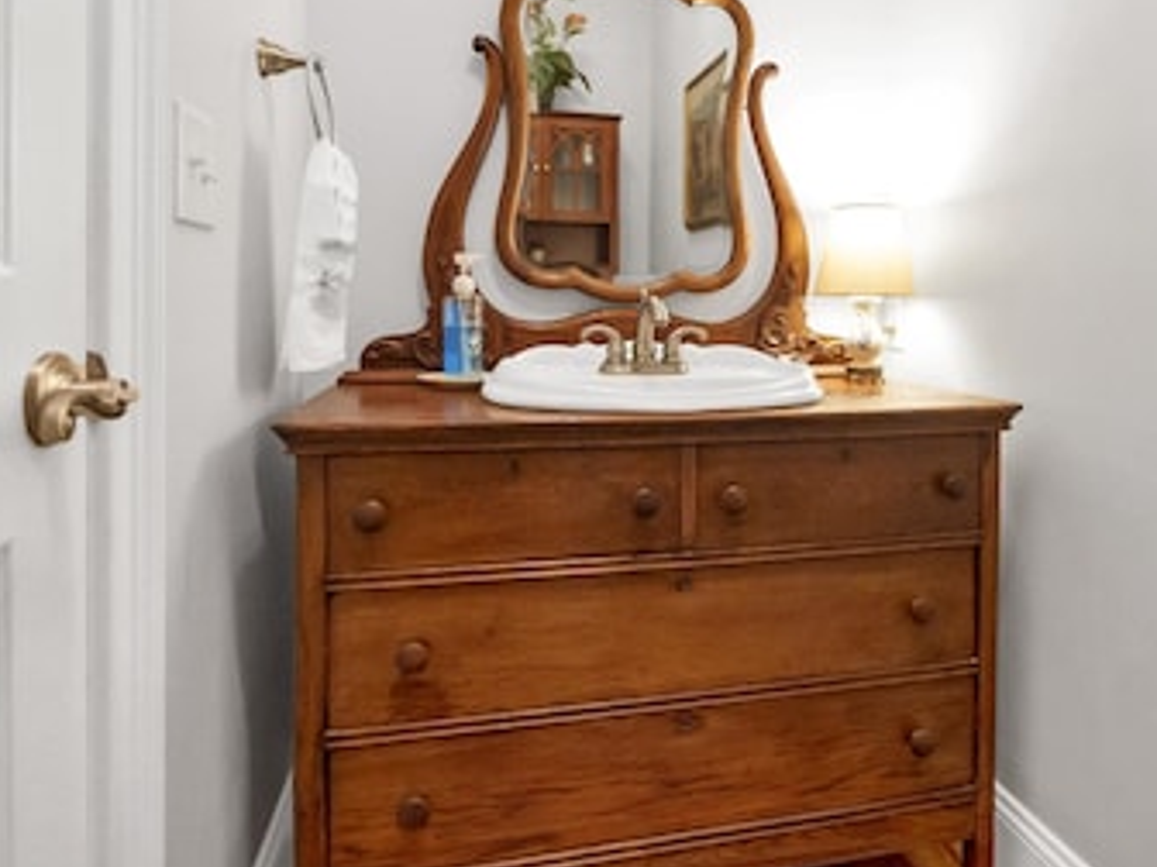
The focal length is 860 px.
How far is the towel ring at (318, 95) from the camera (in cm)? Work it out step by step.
Endpoints: (256, 39), (336, 123)
Physical span ≈ 17.6 cm
Span in the image = √((336 - 256)² + (123 - 39)²) = 116 px
Distance = focal length × physical span / span in the image = 860 × 17.6 / 116 = 130.5 cm
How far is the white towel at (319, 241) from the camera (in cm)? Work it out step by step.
Endpoints: (329, 138), (307, 374)
Physical span ≈ 35.8 cm
Span in the image = √((329 - 307)² + (374 - 138)²) = 237 px
Distance = focal length × physical span / span in the image = 860 × 35.8 / 237 = 129.9 cm
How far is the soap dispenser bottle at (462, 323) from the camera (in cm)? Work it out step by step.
Endpoints: (462, 250), (462, 378)
Physical span ≈ 24.4 cm
Span in the image = 378 - 250 = 128 px
Distance = focal length × physical span / span in the image = 860 × 24.4 / 128 = 163.9 cm
